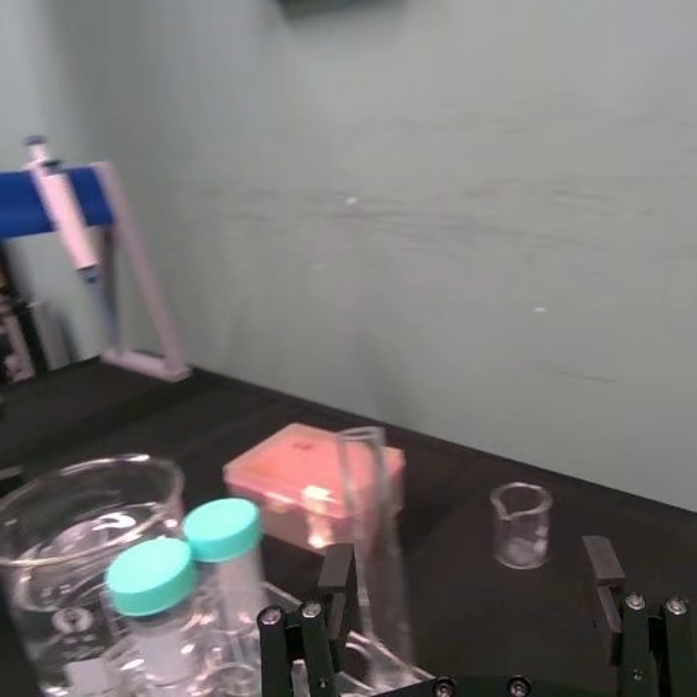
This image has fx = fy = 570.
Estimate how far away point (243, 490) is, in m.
0.442
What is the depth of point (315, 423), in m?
0.628
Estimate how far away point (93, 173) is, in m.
0.682
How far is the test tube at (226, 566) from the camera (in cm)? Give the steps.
Real size ≈ 6.3 cm
Opposite edges: (219, 500), (234, 630)
Size in pixels = sqrt((234 - 219)^2 + (630 - 500)^2) = 131 px
Depth = focal length * real size / size in pixels = 570 * 6.3 / 131 = 27.4 cm
